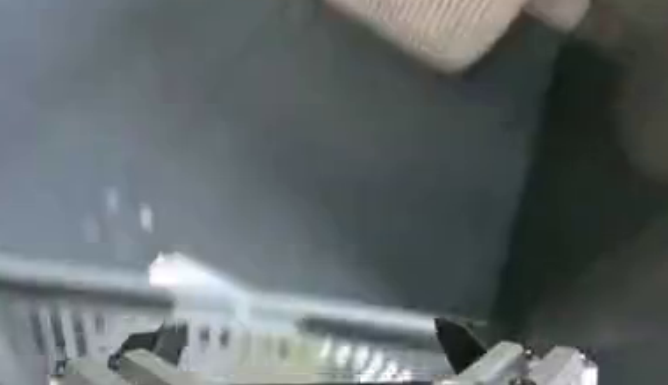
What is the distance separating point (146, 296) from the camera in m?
0.462

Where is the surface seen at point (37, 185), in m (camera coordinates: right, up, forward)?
(-0.307, 0.007, 0.575)

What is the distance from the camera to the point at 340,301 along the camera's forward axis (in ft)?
1.823

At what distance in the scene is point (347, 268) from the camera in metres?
0.580

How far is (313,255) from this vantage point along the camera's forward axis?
0.582 metres

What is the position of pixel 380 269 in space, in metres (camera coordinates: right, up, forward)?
(0.045, -0.077, 0.587)

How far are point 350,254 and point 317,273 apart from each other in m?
0.043

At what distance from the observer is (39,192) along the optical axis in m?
0.570

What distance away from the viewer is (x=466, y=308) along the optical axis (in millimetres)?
580

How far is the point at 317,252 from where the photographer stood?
58.6 centimetres

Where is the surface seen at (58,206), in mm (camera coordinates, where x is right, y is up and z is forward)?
(-278, -14, 563)

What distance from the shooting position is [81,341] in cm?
44.0

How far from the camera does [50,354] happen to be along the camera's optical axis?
17.03 inches
